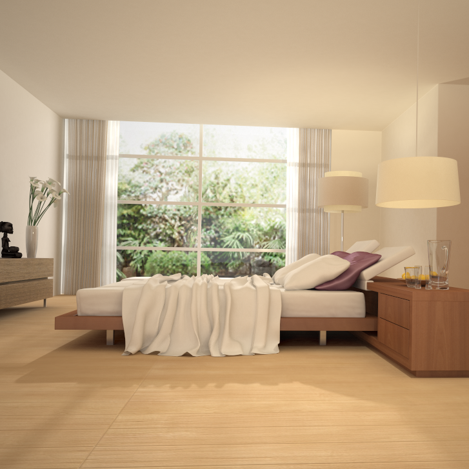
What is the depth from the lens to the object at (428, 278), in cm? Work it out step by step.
Opposite edges: (427, 265), (429, 289)
Real size parallel to the image plane ≈ 15.7 cm
Size in pixels = sqrt((429 - 427)^2 + (289 - 265)^2) = 24 px
Focal length ≈ 570 px
Depth = focal length * real size / size in pixels = 570 * 15.7 / 24 = 372.9 cm
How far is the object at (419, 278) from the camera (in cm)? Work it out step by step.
Opposite edges: (418, 265), (418, 288)
Real size parallel to the image plane ≈ 15.5 cm
Size in pixels = 288 - 265 = 23 px
Depth = focal length * real size / size in pixels = 570 * 15.5 / 23 = 384.1 cm
